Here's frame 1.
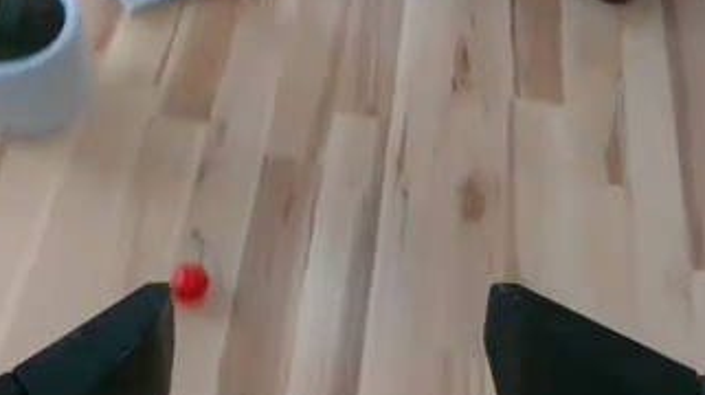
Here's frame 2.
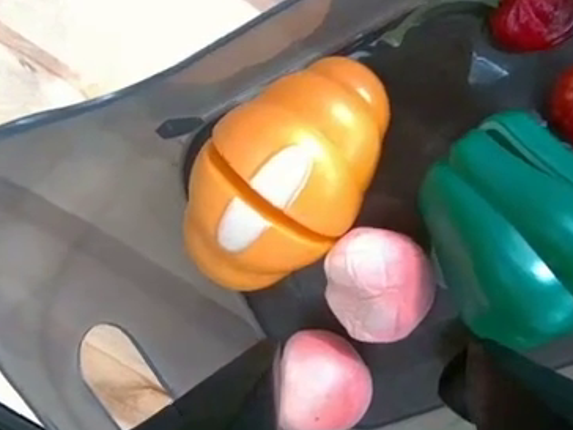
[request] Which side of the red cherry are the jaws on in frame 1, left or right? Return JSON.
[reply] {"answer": "right"}
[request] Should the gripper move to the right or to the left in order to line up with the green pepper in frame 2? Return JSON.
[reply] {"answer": "right"}
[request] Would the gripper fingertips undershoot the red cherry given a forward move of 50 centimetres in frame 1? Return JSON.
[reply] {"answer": false}
